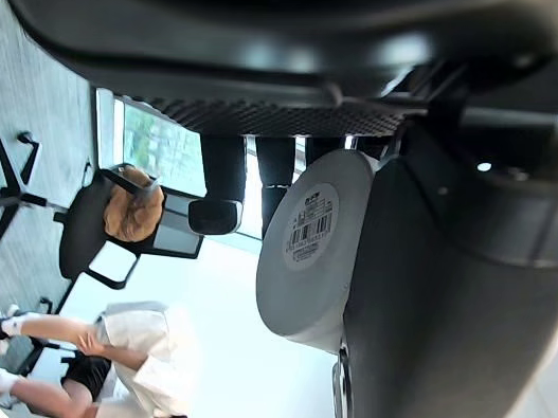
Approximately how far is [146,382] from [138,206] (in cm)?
84.9

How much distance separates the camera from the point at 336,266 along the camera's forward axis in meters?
0.081

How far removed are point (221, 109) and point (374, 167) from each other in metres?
0.041

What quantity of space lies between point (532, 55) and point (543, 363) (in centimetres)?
4.7

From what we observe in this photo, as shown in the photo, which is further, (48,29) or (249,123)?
(249,123)

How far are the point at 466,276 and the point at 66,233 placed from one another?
57.24 inches

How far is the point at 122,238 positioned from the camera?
1473 millimetres

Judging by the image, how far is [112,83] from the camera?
0.189ft

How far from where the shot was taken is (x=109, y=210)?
140.5 centimetres

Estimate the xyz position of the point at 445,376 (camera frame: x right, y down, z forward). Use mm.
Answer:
(28, 28, 50)

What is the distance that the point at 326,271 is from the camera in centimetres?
8.3

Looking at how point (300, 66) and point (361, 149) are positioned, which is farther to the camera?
point (361, 149)

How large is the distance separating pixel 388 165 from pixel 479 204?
0.069 ft

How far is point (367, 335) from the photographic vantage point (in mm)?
61

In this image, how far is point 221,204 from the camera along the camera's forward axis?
14.1 centimetres

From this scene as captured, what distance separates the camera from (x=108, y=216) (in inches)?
55.59

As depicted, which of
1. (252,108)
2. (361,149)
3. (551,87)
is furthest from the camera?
(361,149)

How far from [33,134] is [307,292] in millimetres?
1992

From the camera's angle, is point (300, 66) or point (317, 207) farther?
point (317, 207)

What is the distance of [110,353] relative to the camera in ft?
5.134

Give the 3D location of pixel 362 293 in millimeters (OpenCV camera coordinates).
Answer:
(18, 18, 66)

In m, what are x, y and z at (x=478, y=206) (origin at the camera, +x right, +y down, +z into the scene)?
(0.027, 0.000, 0.042)

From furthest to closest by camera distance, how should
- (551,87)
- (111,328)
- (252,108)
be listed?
(111,328), (252,108), (551,87)
